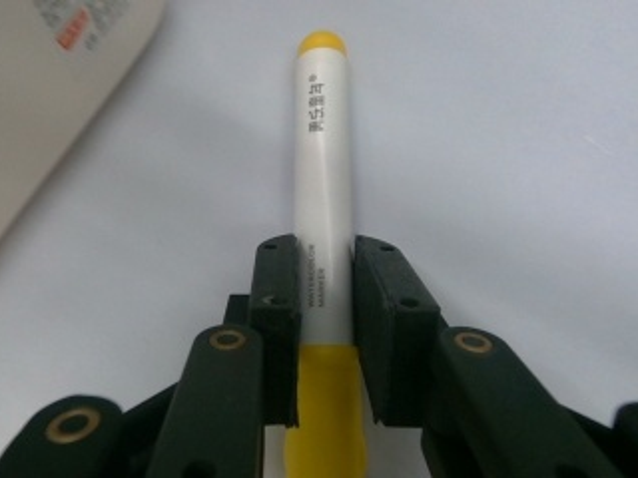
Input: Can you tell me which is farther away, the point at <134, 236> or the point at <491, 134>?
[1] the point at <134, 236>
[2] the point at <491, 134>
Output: 2
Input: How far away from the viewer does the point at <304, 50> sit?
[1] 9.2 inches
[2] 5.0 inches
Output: 2
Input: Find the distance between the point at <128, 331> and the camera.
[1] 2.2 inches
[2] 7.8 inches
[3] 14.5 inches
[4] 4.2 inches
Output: 4
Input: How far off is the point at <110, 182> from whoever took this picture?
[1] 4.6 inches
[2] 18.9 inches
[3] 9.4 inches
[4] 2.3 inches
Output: 1
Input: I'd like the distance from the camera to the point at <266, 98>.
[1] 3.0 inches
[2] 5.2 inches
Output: 2
